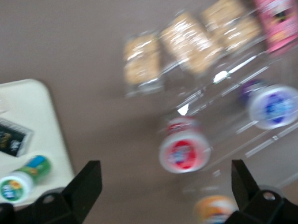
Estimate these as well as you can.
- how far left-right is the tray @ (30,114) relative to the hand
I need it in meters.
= left 0.309
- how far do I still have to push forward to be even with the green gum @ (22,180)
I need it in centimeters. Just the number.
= 22.3
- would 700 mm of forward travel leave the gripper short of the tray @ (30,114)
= no
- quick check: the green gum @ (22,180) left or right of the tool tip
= left
